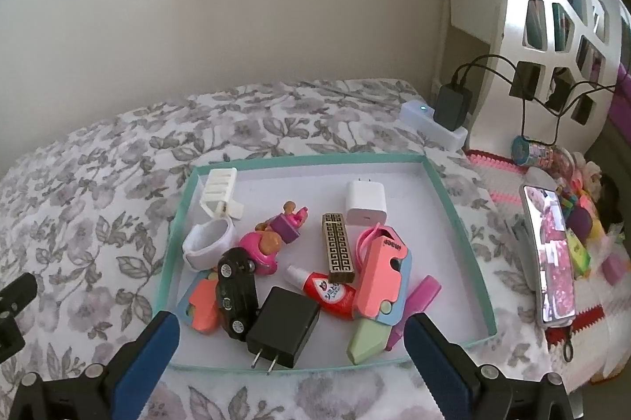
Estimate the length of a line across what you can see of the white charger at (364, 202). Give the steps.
Real span ~ 4.2 cm
Edge pixels: (345, 202), (386, 202)
Span in the image = 386 - 345 = 41 px
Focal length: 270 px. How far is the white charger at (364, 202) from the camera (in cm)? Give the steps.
Depth = focal length * real span / span in the image = 270 * 4.2 / 41 = 27.7 cm
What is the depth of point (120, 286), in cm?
26.3
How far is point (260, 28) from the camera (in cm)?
45.7
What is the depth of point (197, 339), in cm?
22.3
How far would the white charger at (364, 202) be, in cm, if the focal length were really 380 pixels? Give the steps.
Depth = focal length * real span / span in the image = 380 * 4.2 / 41 = 38.9 cm
